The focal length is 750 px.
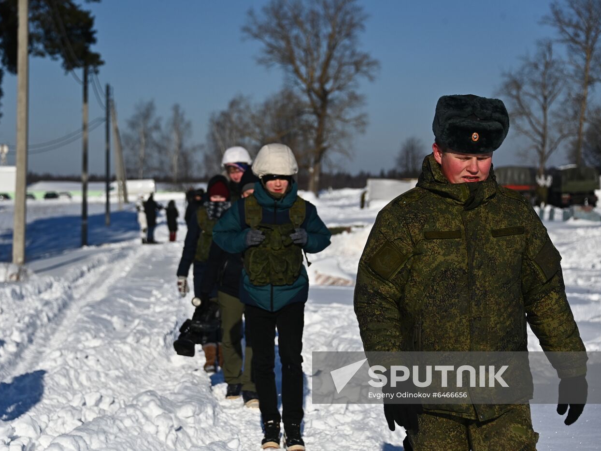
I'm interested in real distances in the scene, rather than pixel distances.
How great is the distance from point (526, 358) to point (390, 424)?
57 cm

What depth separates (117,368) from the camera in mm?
7097

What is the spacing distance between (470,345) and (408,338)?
0.22m

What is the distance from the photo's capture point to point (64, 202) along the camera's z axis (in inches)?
2651

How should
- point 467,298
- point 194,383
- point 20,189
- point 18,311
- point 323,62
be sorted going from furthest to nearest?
point 323,62, point 20,189, point 18,311, point 194,383, point 467,298

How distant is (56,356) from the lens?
24.1ft

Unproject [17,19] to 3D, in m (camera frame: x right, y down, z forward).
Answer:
(-7.74, -5.63, 20.37)

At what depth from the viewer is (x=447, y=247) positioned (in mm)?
2620

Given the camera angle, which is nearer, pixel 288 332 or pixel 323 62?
pixel 288 332

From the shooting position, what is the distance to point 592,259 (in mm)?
16248

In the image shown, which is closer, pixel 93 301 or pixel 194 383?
pixel 194 383

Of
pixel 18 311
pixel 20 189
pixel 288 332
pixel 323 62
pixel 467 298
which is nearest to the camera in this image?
pixel 467 298

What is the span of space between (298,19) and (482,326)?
46266 mm

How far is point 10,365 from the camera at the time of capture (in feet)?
24.6

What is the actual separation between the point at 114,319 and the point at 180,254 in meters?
11.1

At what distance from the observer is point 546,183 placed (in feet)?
129

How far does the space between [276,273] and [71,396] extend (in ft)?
8.41

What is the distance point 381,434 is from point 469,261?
2679 millimetres

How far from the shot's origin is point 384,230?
2.69 metres

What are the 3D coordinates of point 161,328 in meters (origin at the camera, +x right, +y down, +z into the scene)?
(-1.65, 1.22, 8.84)

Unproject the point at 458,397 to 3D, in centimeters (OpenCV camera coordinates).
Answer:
(55, 60, 263)

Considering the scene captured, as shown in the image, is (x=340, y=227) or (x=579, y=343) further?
(x=340, y=227)

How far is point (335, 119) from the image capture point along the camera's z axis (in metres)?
48.1
